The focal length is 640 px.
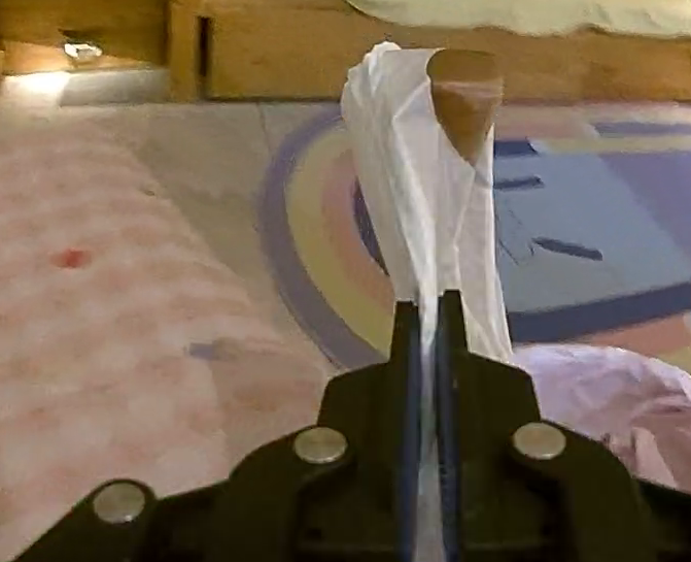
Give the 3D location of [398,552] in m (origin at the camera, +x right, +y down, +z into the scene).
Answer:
(0.005, 0.033, 0.071)

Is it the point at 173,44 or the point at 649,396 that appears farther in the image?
the point at 173,44

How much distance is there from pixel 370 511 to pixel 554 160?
131.2cm

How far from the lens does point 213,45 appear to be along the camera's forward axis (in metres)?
1.213

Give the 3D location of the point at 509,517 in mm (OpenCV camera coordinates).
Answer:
(19, 30, 73)

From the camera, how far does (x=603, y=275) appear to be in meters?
1.014

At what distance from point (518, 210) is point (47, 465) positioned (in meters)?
1.024

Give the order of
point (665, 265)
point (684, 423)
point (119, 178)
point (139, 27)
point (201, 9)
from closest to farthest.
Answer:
point (119, 178)
point (684, 423)
point (665, 265)
point (201, 9)
point (139, 27)

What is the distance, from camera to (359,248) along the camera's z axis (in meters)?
1.004

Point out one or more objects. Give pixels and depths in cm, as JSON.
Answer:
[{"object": "pink checked table", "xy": [46, 257], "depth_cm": 30.1}, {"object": "pink bag", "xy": [644, 411], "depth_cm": 49.5}, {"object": "crumpled white paper bag", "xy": [427, 195], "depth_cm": 13.1}]

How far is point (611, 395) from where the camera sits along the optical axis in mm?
512

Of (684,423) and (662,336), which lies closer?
(684,423)

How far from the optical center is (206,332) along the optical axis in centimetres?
28.4

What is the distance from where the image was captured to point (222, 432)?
24.3 cm

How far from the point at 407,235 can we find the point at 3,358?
0.210 metres

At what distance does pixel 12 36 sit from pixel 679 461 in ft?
4.774

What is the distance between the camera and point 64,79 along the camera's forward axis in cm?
131.0

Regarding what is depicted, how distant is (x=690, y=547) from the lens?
66mm
